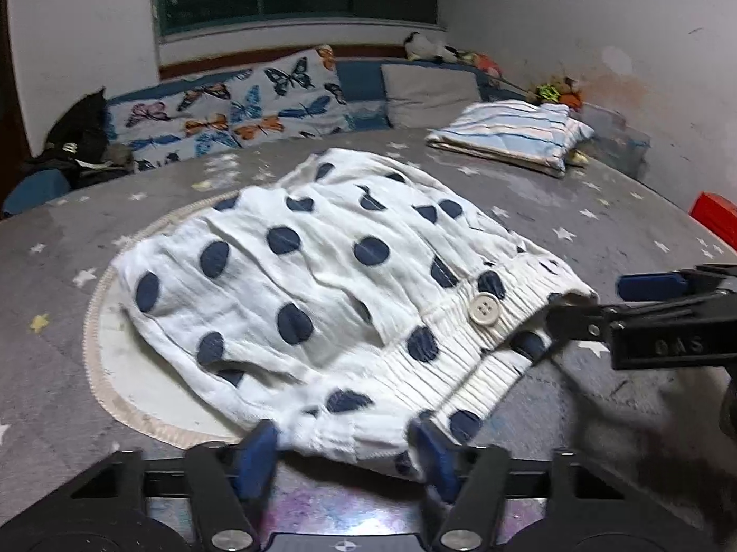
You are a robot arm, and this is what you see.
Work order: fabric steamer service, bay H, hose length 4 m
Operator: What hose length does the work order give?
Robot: 4 m
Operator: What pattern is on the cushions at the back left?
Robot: Colourful butterflies
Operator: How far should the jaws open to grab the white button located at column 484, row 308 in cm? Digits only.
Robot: 2
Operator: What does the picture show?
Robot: Robot grippers are at the edge of a crumpled, spotted piece of clothing spread on a grey surface in a room.
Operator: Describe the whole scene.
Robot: A white garment with dark dots lies on a grey surface printed with stars, with black and blue gripper parts at the near edge and on the right. Behind it are butterfly-print cushions, a plain pale cushion and a folded striped cloth. Some colourful items sit near the wall at the back right.
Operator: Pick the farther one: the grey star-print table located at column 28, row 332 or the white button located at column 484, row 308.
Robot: grey star-print table
